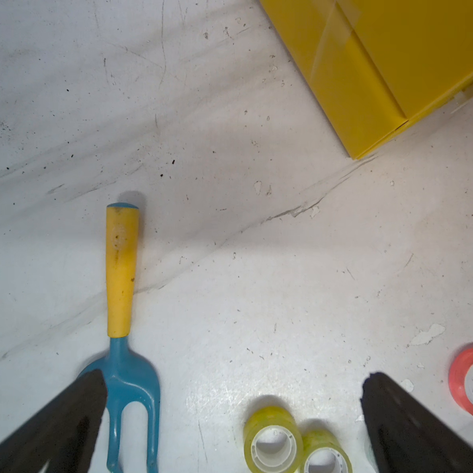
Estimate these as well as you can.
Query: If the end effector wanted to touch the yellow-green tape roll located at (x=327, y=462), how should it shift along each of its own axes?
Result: 0.077m right, then 0.177m down, then 0.060m forward.
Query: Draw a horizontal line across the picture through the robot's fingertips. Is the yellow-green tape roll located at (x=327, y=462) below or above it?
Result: Below.
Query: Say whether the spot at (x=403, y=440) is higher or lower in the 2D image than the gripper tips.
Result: Lower.
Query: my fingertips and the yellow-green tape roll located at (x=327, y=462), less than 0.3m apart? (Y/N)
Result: Y.
